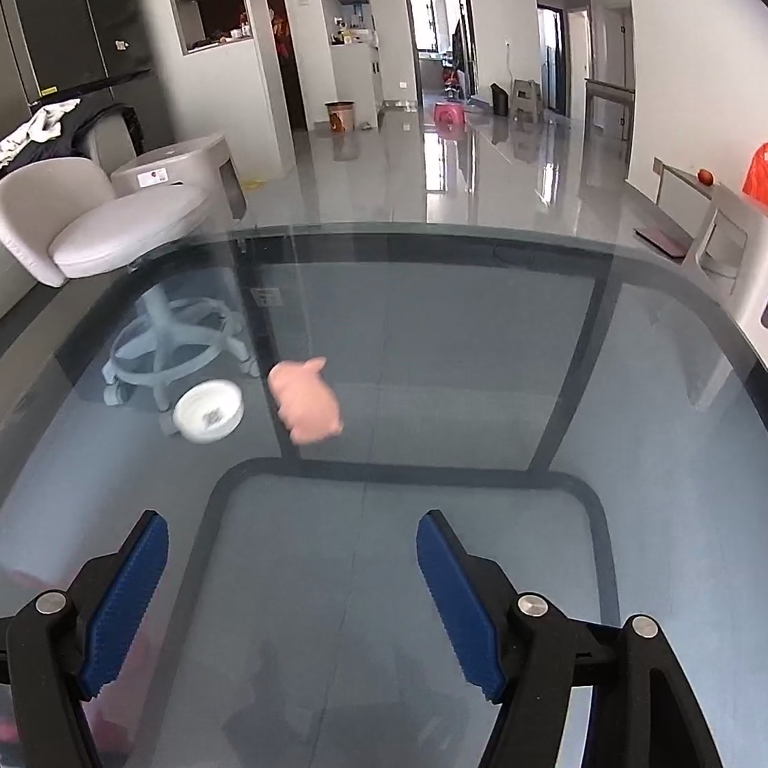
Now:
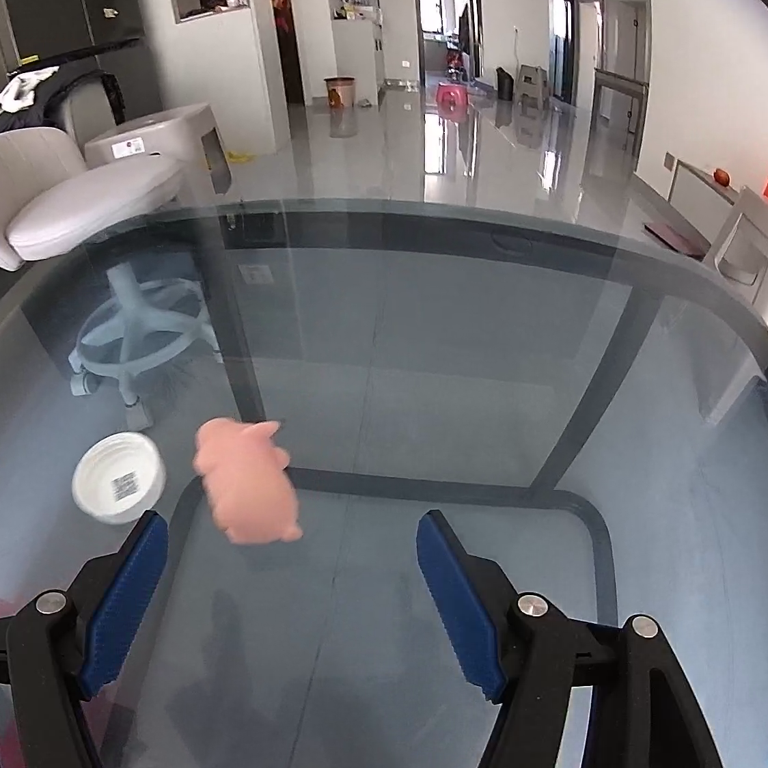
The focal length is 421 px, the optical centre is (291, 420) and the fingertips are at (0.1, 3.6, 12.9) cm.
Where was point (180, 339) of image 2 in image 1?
[208, 350]
